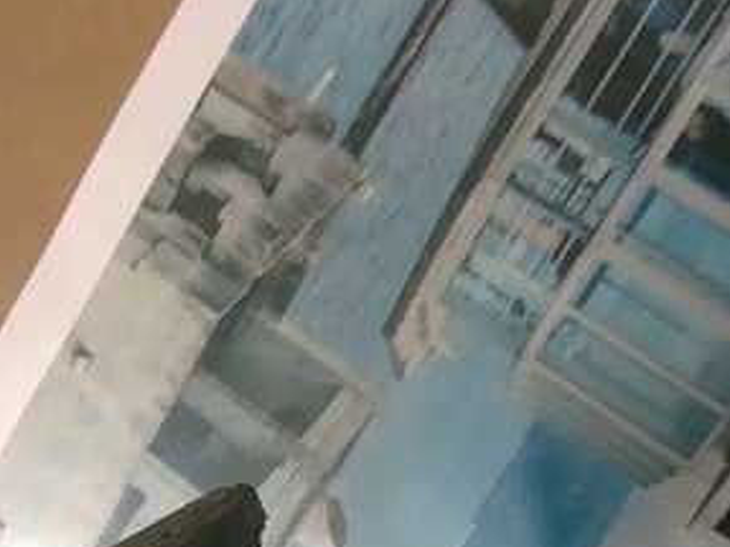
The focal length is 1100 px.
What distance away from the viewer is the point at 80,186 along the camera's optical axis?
0.25 meters

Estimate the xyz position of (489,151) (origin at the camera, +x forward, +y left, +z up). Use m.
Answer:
(0.208, -0.024, 0.023)

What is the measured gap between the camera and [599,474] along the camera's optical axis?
0.19 metres

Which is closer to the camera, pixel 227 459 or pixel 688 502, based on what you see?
pixel 688 502

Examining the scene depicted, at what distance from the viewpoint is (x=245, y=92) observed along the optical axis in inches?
9.16

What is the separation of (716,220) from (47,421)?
14.4 centimetres

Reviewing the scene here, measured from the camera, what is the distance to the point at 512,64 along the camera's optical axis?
0.21 m

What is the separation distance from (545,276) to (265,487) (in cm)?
6.9

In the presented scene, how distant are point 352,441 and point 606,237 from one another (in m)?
0.06

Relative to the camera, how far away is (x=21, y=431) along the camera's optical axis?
246 mm

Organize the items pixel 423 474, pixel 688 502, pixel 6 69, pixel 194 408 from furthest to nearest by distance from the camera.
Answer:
pixel 6 69 → pixel 194 408 → pixel 423 474 → pixel 688 502

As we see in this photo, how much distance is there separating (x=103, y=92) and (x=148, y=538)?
0.14 metres

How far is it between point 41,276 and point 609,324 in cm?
12.3

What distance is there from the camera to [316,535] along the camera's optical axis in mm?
213

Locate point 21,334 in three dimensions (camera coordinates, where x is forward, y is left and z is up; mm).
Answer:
(249, 70, -14)

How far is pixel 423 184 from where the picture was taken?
21.3cm

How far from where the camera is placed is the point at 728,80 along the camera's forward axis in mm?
191

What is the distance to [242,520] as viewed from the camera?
0.14 m

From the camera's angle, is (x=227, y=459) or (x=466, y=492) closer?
(x=466, y=492)

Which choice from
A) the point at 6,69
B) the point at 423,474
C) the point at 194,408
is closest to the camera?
the point at 423,474

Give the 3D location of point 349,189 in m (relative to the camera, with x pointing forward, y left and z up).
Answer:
(0.220, 0.002, 0.016)

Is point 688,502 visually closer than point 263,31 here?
Yes
